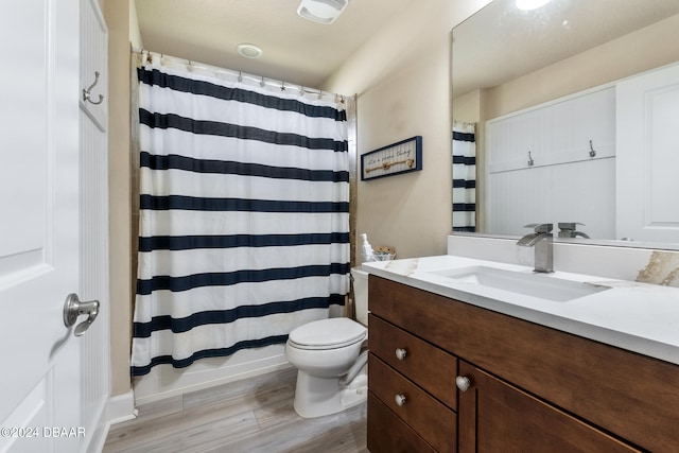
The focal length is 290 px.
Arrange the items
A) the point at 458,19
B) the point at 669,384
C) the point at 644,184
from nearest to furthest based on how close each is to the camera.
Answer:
the point at 669,384 → the point at 644,184 → the point at 458,19

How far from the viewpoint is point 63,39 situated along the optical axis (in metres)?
0.60

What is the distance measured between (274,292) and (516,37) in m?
1.95

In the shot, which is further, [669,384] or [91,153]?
[91,153]

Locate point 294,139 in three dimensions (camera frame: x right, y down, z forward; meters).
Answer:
(-0.33, -0.63, 2.08)

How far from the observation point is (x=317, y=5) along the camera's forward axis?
5.61 feet

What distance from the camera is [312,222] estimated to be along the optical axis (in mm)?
2156

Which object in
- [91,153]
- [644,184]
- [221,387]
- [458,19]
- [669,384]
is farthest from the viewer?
[221,387]

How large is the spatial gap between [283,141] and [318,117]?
35 cm

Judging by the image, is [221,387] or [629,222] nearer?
[629,222]

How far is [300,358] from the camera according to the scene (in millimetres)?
1483

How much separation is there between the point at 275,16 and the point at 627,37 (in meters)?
1.80

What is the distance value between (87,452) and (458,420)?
1491mm

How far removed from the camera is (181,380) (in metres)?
1.79

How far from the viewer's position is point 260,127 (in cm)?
196

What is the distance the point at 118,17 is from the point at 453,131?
184 cm

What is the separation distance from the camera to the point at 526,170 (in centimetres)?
124

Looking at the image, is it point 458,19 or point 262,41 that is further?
point 262,41

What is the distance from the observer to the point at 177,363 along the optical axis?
170 centimetres

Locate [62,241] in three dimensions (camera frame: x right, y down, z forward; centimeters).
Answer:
(-57, 3, 59)

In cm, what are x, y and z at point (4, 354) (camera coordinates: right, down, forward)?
(-46, 18, 39)

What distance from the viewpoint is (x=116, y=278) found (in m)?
1.52

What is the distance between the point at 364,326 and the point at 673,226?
1380mm
